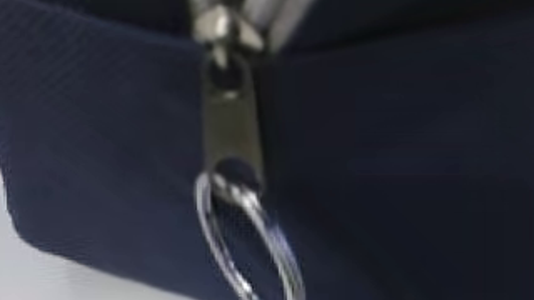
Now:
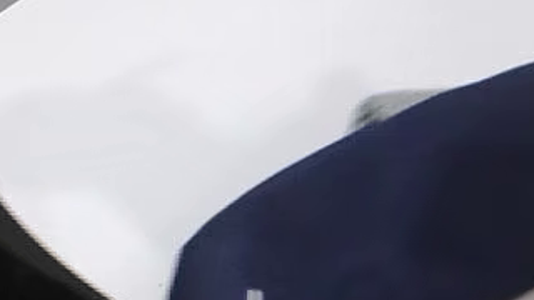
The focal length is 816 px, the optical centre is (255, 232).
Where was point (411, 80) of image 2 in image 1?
out of view
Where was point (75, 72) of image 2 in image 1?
out of view
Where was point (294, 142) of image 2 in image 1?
out of view
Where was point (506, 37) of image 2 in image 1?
out of view
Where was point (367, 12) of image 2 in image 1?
out of view
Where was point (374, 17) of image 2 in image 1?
out of view
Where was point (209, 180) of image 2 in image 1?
out of view
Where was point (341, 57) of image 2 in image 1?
out of view
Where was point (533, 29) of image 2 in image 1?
out of view
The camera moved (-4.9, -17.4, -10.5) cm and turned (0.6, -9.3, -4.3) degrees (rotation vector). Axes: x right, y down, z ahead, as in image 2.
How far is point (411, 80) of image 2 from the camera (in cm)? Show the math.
In image 1: out of view, so can't triangulate
Estimated depth ≈ 57.3 cm
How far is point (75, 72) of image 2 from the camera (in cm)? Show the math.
In image 1: out of view, so can't triangulate
Estimated depth ≈ 65.8 cm
